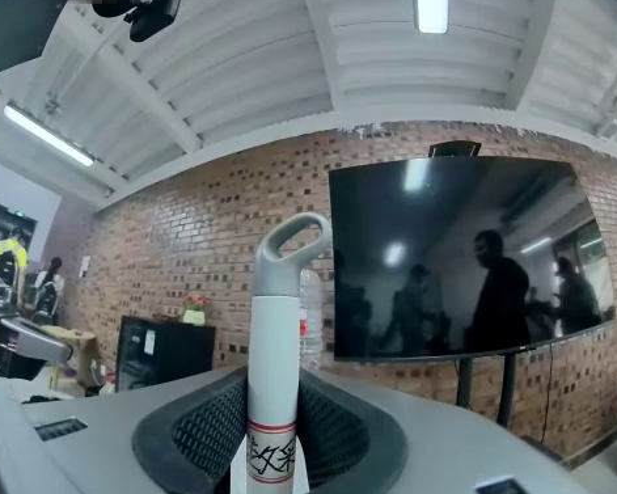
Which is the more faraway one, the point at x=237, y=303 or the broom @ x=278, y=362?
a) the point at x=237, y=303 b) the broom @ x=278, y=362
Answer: a)
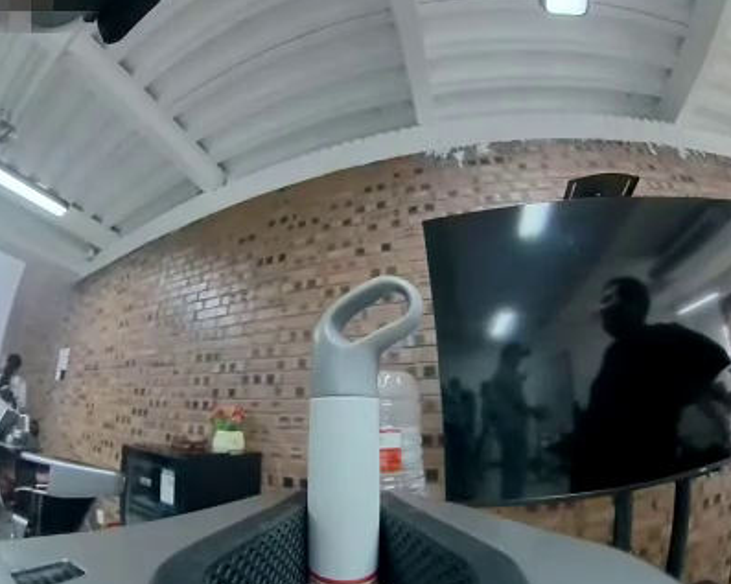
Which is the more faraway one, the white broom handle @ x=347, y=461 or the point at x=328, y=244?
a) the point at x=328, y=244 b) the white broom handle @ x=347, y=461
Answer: a)
